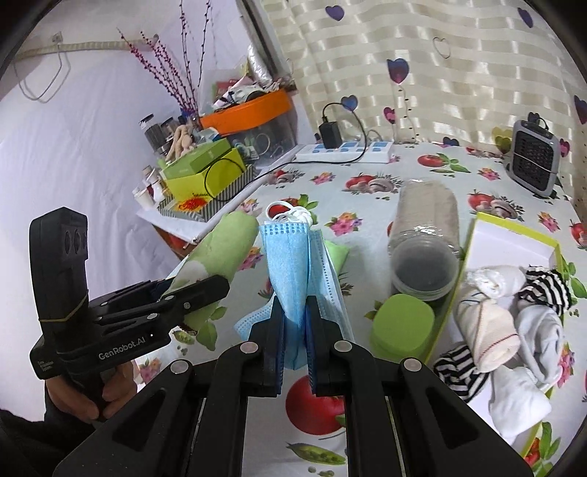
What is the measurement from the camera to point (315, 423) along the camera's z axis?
16.4 centimetres

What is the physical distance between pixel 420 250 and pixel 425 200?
0.078m

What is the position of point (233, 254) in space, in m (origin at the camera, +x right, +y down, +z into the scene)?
(-0.048, 0.006, 0.180)

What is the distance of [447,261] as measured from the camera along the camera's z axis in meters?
0.177

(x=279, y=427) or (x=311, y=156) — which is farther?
(x=311, y=156)

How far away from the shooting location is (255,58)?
1.723 feet

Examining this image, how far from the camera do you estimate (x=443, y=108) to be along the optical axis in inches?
14.53

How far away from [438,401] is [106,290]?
1312mm

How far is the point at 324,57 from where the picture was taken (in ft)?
1.398

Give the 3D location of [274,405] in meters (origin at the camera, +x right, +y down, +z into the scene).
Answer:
(-0.018, 0.163, 0.189)

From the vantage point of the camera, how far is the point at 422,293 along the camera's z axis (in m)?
0.167

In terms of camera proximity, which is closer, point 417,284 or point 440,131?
point 417,284

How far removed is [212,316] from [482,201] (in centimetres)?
47.8

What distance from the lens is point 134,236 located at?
958 mm

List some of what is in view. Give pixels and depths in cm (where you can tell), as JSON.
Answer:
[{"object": "small grey heater", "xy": [534, 158]}, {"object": "power strip", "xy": [345, 150], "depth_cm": 50.4}, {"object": "green-rimmed box", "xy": [514, 228]}, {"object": "folded blue face mask", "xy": [290, 257], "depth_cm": 11.9}, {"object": "clear jar", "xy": [426, 228]}, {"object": "green cloth", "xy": [224, 246], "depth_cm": 17.9}]

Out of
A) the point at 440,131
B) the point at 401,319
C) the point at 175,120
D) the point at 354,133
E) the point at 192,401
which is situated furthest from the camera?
the point at 175,120

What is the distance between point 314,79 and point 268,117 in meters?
0.176

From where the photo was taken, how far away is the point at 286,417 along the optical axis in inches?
6.94
